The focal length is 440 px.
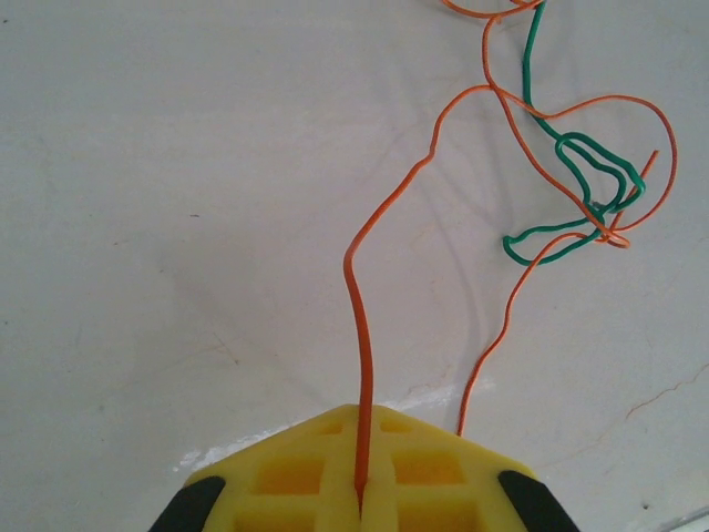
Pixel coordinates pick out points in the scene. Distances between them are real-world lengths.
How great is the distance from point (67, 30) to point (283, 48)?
0.225 ft

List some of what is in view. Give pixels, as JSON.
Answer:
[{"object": "green wire", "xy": [587, 178]}, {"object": "orange wire", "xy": [360, 334]}]

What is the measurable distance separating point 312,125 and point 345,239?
0.044 meters

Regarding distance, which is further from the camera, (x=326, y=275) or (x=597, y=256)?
(x=597, y=256)

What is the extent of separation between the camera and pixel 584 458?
0.205m

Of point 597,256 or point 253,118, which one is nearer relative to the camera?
point 253,118

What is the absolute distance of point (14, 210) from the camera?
0.437 feet

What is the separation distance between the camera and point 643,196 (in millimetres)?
215

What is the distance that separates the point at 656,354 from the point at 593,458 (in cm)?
6.2

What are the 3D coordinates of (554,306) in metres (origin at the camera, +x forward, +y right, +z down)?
(0.198, 0.091, 0.019)

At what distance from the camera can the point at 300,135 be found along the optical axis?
0.527 ft

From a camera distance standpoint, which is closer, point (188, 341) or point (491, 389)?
point (188, 341)

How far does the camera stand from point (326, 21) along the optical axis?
0.163 meters

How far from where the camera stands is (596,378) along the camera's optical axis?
0.678 feet

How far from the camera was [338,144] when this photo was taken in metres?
0.165

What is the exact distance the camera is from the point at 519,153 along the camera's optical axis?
0.627 ft

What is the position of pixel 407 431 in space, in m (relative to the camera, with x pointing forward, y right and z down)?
(0.077, 0.009, 0.030)

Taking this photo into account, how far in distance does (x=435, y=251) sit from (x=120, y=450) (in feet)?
0.442
